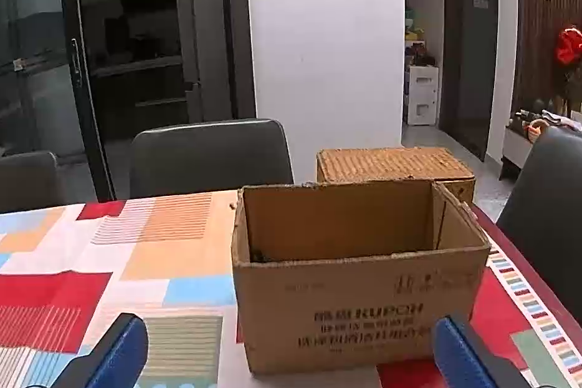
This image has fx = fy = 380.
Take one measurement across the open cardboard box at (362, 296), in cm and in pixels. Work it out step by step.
Actual span: about 20.7 cm
Edges: (355, 182), (367, 366)
Span in pixels = sqrt((367 - 355)^2 + (366 - 182)^2) = 184 px
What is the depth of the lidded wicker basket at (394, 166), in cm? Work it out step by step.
Actual span: about 27.8 cm
Edges: (316, 156), (475, 177)
Span in pixels = sqrt((475 - 316)^2 + (177 - 156)^2) = 160 px
Distance from the camera = focal length * actual span / span in pixels = 380 * 27.8 / 160 = 66.0 cm
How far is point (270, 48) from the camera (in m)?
1.36
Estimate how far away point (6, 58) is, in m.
1.34
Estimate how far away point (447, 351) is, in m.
0.10
